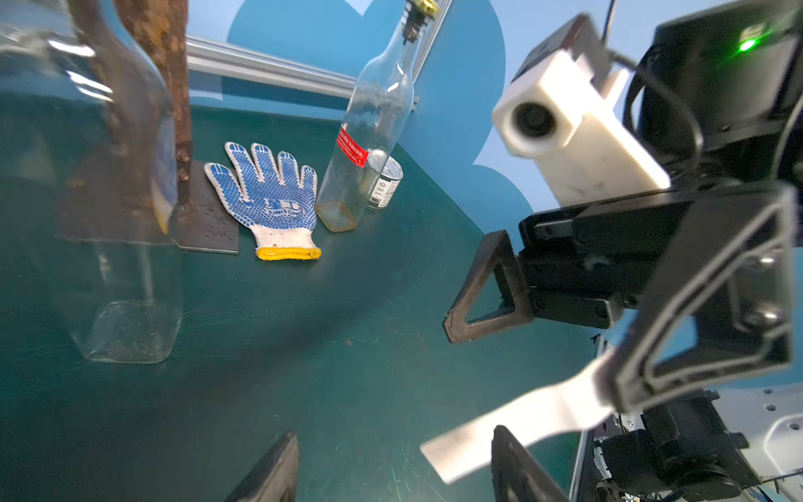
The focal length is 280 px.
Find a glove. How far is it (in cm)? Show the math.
Pixel: (272, 199)
Opposite edges: (222, 203), (315, 198)
Span in the image = sqrt((315 - 222)^2 + (203 - 198)^2) = 93 px
Actual span ≈ 11.3 cm
Depth = focal length * actual span / span in the image = 280 * 11.3 / 93 = 34.0 cm
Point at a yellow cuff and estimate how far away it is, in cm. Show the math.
Pixel: (266, 253)
Opposite edges: (256, 253), (321, 253)
Span in the image = 321 - 256 = 65 px
Actual span ≈ 7.1 cm
Depth = focal length * actual span / span in the image = 280 * 7.1 / 65 = 30.6 cm
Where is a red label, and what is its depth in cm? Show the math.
Pixel: (355, 152)
Opposite edges: (338, 135), (365, 162)
Span in the image = sqrt((365 - 338)^2 + (162 - 135)^2) = 38 px
Actual span ≈ 4.4 cm
Depth = focal length * actual span / span in the image = 280 * 4.4 / 38 = 32.4 cm
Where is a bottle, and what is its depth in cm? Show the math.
Pixel: (380, 103)
Opposite edges: (349, 103), (404, 123)
Span in the image = sqrt((404 - 349)^2 + (123 - 103)^2) = 59 px
Actual span ≈ 6.3 cm
Depth = focal length * actual span / span in the image = 280 * 6.3 / 59 = 29.9 cm
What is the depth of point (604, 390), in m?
0.10
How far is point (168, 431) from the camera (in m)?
0.20
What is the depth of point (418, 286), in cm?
41.6
